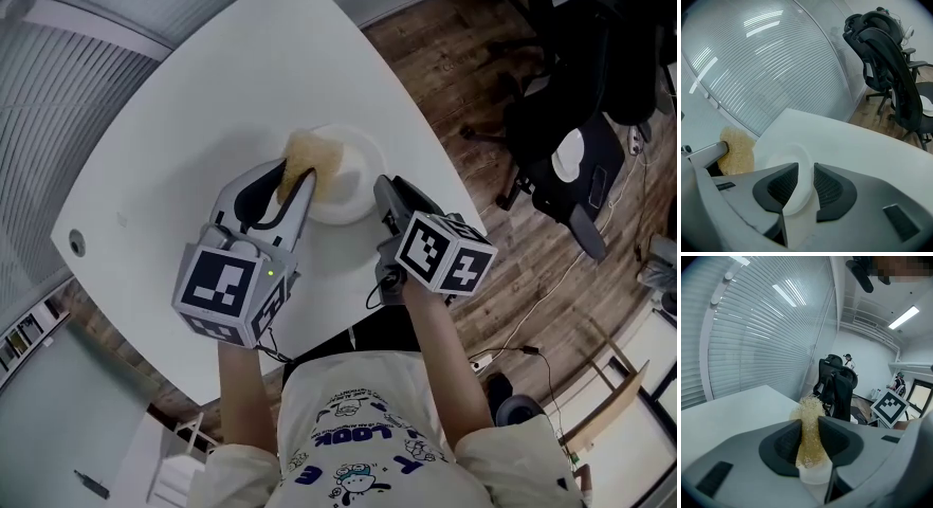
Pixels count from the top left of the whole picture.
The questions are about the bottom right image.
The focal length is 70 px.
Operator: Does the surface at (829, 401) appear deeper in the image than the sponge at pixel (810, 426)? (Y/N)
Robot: Y.
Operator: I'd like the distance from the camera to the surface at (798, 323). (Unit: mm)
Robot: About 513 mm.
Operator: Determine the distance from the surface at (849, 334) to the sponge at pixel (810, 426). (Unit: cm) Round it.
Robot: ~382 cm
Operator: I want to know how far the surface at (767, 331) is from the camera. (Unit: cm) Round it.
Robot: The surface at (767, 331) sits about 33 cm away.
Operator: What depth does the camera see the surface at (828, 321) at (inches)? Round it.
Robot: 42 in.
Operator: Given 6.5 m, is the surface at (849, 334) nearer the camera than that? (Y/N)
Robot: Y.
